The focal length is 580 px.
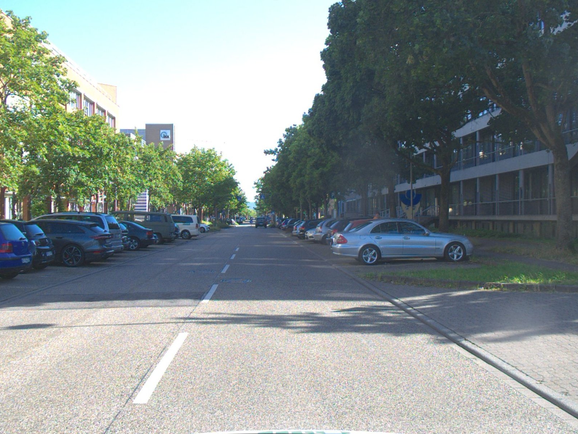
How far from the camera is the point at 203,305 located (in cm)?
1040

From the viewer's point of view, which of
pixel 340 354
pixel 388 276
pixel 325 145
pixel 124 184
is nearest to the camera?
pixel 340 354

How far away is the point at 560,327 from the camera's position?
7932 mm

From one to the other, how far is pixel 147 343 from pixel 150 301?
4.01 meters

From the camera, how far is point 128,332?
25.7ft

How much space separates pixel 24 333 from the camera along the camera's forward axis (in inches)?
315

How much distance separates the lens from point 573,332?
763 centimetres

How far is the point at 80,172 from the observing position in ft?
133

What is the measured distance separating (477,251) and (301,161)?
28.5 meters

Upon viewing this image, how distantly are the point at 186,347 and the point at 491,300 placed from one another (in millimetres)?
5888

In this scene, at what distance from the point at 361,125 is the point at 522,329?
15536 millimetres

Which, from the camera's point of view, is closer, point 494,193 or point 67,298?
point 67,298

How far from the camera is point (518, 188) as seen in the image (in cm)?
3952

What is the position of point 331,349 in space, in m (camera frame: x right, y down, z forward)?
(0.51, 1.50, 6.99)

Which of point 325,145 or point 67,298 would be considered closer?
point 67,298

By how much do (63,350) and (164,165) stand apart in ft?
213

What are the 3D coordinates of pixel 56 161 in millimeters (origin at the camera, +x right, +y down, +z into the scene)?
(-13637, -3125, 33806)

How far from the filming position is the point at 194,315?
9.22 metres

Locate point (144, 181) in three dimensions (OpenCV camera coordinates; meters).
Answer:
(-14.26, -3.34, 57.15)

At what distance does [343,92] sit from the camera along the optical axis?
2696 cm

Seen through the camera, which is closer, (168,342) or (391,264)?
(168,342)

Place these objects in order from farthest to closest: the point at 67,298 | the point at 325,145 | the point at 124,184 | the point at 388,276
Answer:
the point at 124,184, the point at 325,145, the point at 388,276, the point at 67,298

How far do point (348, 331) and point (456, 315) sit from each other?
2076 millimetres
